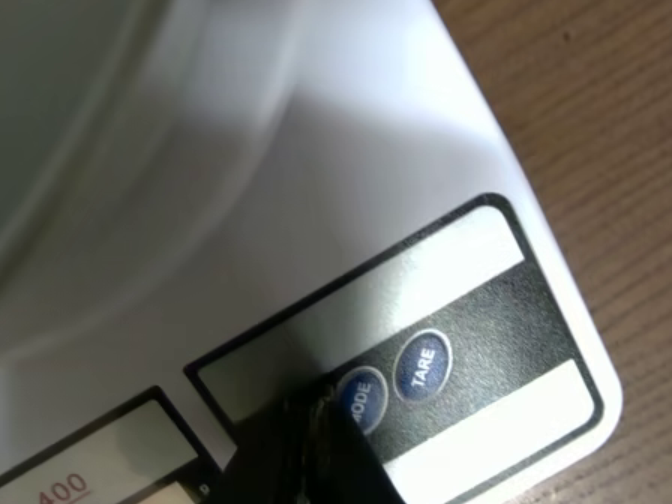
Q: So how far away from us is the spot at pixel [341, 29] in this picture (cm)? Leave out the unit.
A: 8.4
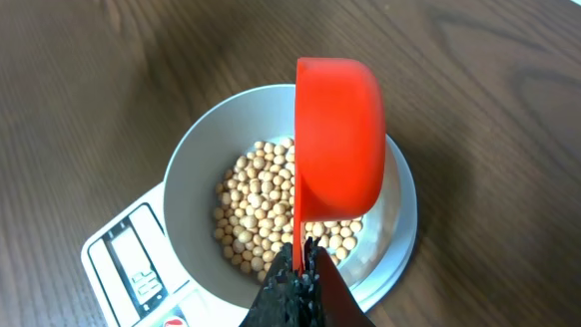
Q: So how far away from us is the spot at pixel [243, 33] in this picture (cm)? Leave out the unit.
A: 32.0
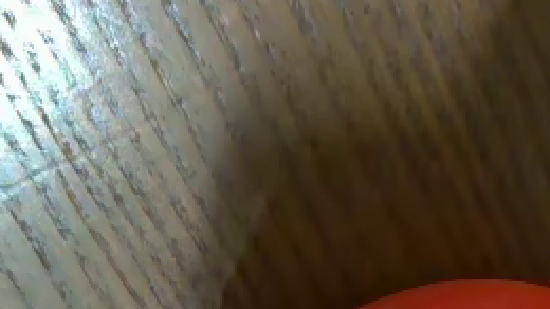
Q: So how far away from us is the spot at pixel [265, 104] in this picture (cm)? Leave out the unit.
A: 8.9
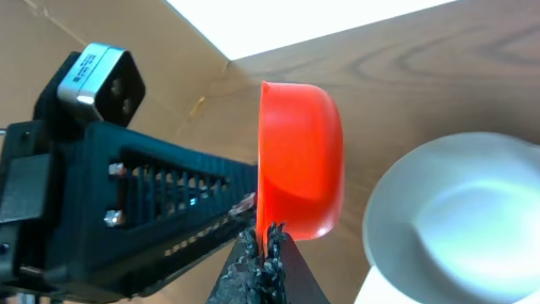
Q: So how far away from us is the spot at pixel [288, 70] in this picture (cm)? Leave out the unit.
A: 68.8
